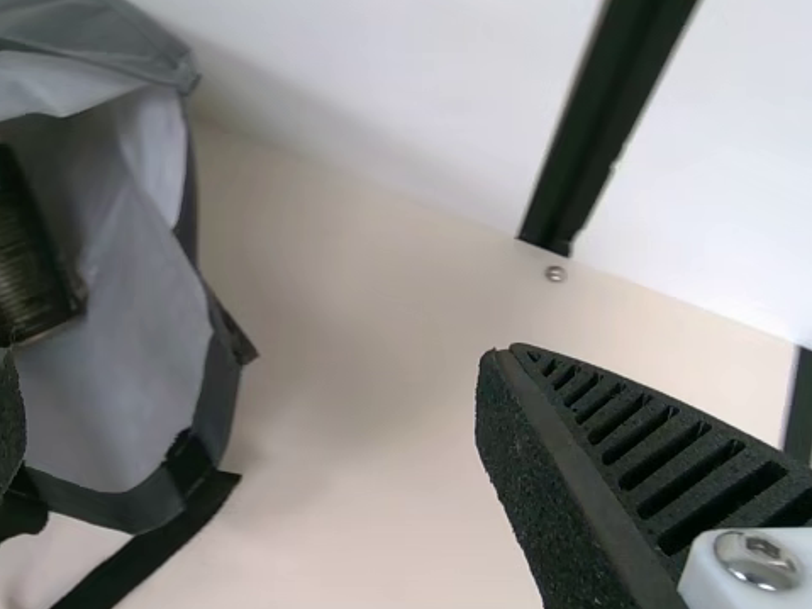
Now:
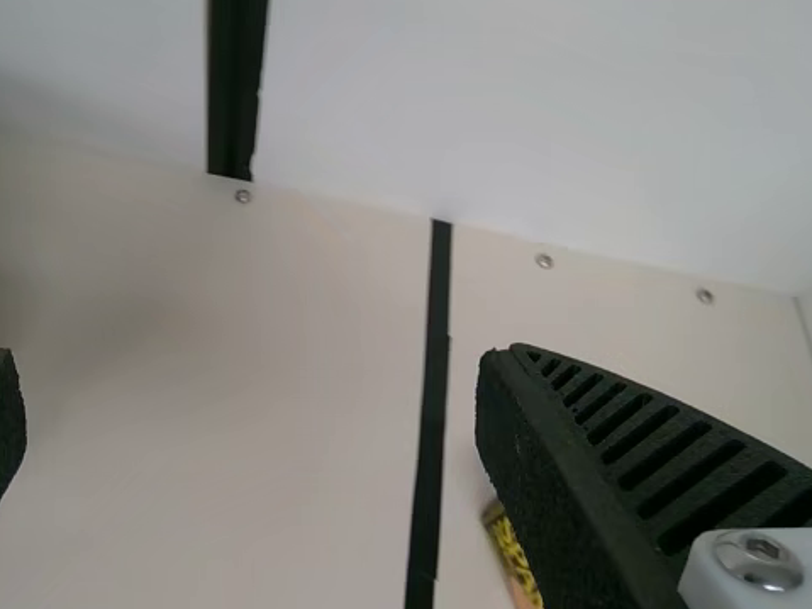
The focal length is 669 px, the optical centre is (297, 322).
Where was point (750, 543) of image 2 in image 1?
on the gripper
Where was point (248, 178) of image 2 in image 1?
[565, 254]
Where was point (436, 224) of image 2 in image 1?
[803, 353]
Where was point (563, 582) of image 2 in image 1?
on the gripper
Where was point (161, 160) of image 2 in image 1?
[468, 215]
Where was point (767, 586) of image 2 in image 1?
on the gripper
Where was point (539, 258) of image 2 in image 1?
out of view
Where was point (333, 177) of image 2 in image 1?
[675, 271]
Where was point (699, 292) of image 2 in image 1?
out of view
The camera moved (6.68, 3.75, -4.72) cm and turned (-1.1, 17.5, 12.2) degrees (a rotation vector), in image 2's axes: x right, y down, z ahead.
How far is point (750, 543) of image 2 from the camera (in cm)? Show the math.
In image 1: it moves with the camera, so can't triangulate
Depth by eye ≈ 6.3 cm
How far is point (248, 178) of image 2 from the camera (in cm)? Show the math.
In image 1: (565, 254)
Lens distortion: small
Corrected for the turn = (565, 254) rotated by (1.1, -17.5, -12.2) degrees = (330, 215)
Parallax in x = 330 − 248 = 82 px
Pixels from centre = 330 − 297 = 33 px
Depth = (focal length × move right − pixels from centre × move ahead) ÷ parallax = (669 × 6.68 − 33 × (-4.72)) ÷ 82 = (4468.92 − (-155.76)) ÷ 82 = 4624.68 ÷ 82 = 56.4 cm
